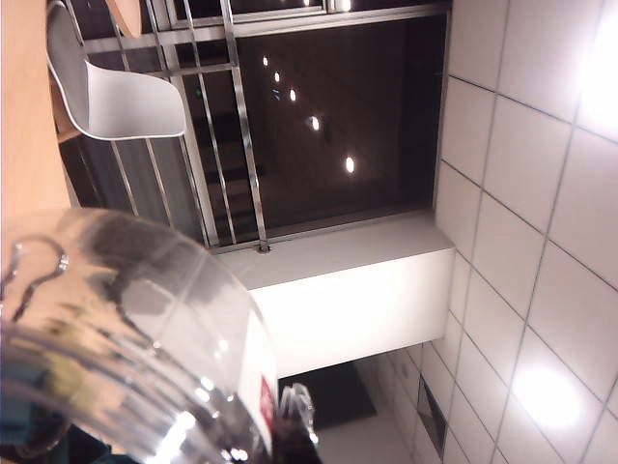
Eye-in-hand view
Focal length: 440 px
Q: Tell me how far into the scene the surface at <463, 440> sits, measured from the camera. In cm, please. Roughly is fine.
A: 345
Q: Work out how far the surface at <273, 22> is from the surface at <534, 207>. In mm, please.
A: 1876
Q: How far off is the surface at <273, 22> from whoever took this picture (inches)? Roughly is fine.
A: 108
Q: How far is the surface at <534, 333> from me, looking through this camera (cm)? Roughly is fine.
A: 240
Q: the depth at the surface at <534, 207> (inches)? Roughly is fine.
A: 88
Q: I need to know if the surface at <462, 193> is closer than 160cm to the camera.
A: nope
